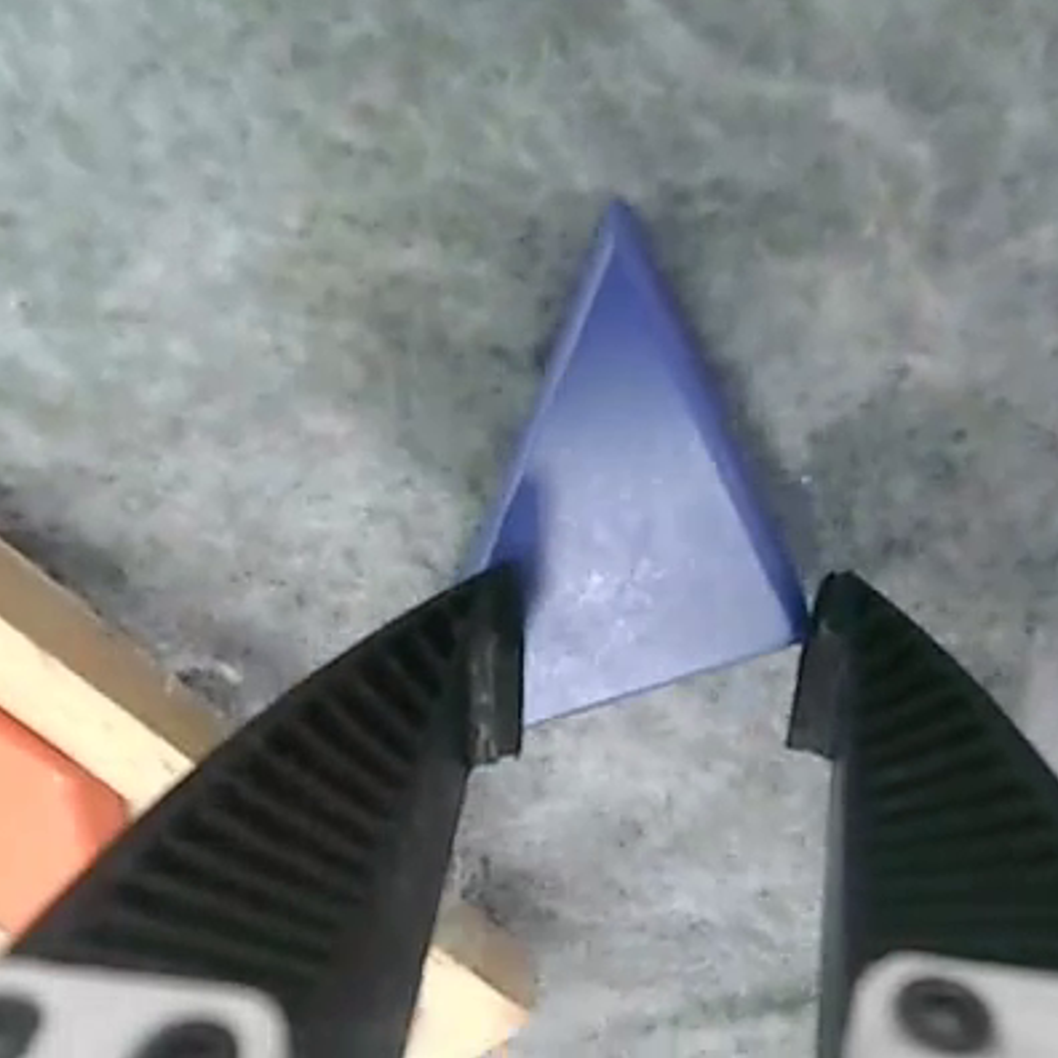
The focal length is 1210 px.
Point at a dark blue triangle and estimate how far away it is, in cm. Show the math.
Pixel: (637, 533)
Edges: (494, 507), (722, 415)
Size in the image = sqrt((722 - 494)^2 + (507 - 415)^2) = 246 px
True size: about 2.4 cm
Distance from the camera = focal length * true size / size in the image = 1210 * 2.4 / 246 = 11.8 cm
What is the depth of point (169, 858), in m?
0.086
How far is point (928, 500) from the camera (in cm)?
12.2
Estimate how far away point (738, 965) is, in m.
0.153
